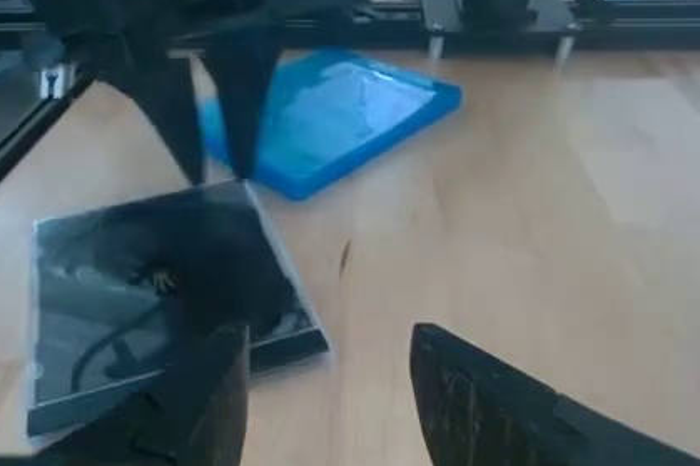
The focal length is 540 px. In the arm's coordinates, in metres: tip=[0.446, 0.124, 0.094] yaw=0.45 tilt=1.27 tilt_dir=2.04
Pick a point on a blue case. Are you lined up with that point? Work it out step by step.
Blue case: at (350, 104)
Going straight down, the gripper lands: below the image
Offset right in the image ≈ 0.031 m
Offset up in the image ≈ 0.304 m
Image right, in the arm's axes = (cos(yaw), sin(yaw)) = (cos(0.45), sin(0.45)) = (0.900, 0.435)
Image up, in the arm's axes = (-sin(yaw), cos(yaw)) = (-0.435, 0.900)
Move = offset right × image right + offset up × image up = 0.031 × (0.900, 0.435) + 0.304 × (-0.435, 0.900) = (-0.104, 0.287) m
Target = tip + move = (0.446, 0.124) + (-0.104, 0.287) = (0.342, 0.411) m
Length of the move = √((-0.104)² + 0.287²) = 0.305 m
Lined up (within 0.02 m)? 0.305 ≥ 0.02, so no
